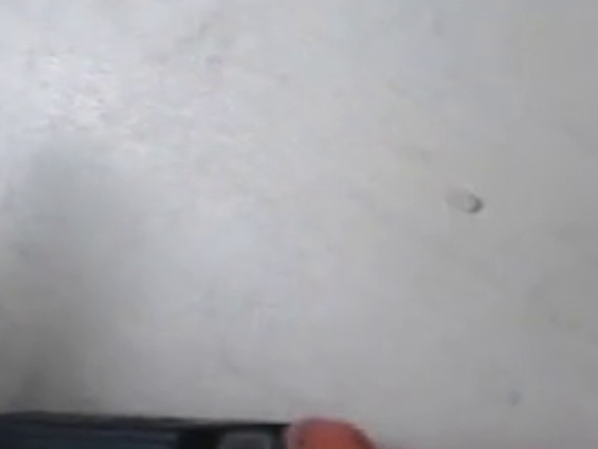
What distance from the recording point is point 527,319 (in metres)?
0.134

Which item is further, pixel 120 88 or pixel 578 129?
pixel 120 88

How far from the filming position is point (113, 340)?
16.5cm

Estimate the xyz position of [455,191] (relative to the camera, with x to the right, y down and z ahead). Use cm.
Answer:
(2.0, -0.4, 14.0)

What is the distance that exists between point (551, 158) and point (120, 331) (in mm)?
69

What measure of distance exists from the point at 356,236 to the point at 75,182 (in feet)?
0.166

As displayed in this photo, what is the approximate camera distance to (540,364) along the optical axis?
0.434 ft

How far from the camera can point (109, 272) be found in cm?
16.7

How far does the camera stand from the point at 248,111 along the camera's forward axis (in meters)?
0.158

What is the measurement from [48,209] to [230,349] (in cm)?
4.1

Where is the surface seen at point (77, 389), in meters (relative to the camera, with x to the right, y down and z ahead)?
(-0.033, 0.025, 0.168)

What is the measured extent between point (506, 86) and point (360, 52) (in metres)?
0.022

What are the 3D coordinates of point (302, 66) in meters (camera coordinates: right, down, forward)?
(0.000, -0.022, 0.154)

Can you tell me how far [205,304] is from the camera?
0.157 meters

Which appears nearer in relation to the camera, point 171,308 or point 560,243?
point 560,243

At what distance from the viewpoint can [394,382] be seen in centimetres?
14.1

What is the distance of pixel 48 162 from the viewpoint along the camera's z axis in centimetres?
17.6

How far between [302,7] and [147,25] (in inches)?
1.08

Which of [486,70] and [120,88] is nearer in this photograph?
[486,70]

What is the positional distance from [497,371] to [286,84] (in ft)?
0.164

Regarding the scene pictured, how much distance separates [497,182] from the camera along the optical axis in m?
0.138
